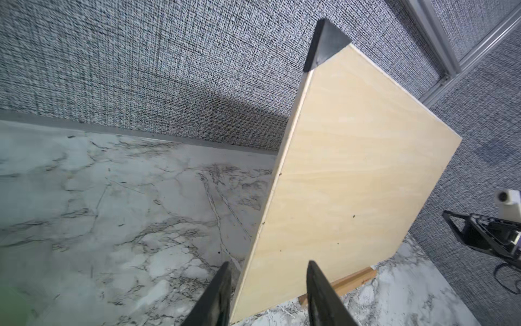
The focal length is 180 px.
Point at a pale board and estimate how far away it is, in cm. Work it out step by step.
Position in the image: (368, 148)
Opposite edges: (263, 310), (396, 83)
Size in the image = sqrt((396 - 263)^2 + (310 - 83)^2) = 263 px
True size ≈ 29.6 cm
Depth = focal length * true size / size in the image = 180 * 29.6 / 263 = 20.3 cm
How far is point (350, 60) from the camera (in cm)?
15.2
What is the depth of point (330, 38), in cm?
13.4
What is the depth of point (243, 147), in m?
0.53
